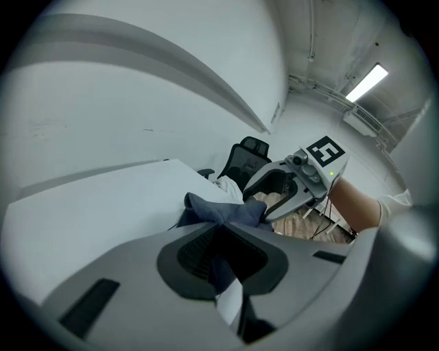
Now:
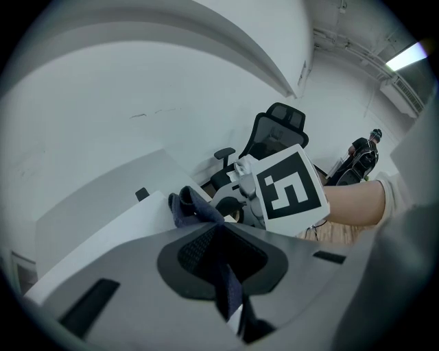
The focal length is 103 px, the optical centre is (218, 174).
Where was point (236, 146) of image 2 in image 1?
[215, 168]
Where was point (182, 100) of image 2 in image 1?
[179, 126]
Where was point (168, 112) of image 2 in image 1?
[168, 132]
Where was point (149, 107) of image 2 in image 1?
[157, 126]
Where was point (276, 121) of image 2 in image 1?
[248, 150]
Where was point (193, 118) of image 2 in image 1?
[184, 140]
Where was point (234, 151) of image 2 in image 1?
[213, 171]
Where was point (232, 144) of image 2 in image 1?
[212, 167]
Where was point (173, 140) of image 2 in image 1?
[167, 155]
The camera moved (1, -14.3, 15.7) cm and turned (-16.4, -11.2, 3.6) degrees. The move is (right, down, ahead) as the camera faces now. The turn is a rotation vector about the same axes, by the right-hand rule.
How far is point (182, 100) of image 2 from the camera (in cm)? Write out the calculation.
Match in image 1: (179, 126)
Lens distortion: too large to triangulate
Depth by eye ≈ 47.9 cm
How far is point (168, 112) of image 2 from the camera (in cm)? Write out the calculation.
Match in image 1: (168, 132)
Lens distortion: too large to triangulate
Depth by eye ≈ 47.0 cm
